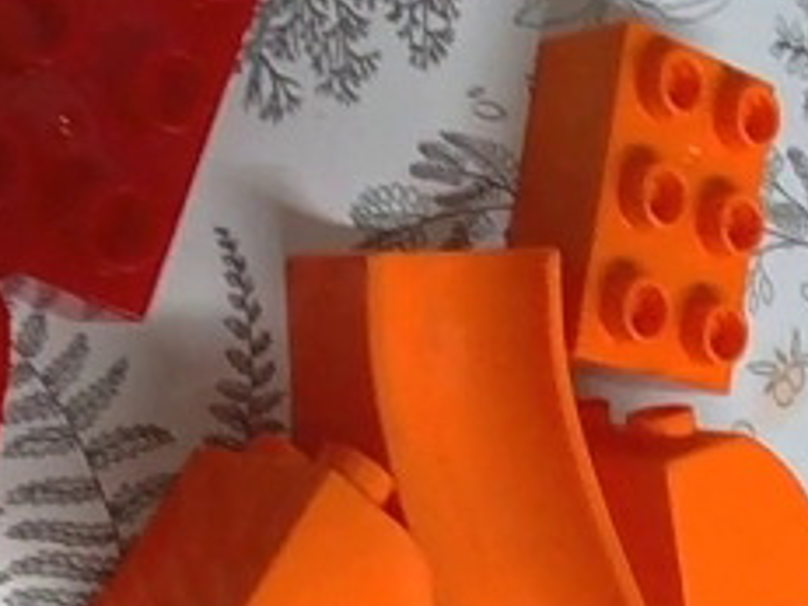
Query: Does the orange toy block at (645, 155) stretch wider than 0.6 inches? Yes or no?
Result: Yes
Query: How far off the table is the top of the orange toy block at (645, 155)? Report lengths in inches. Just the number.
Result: 0.9
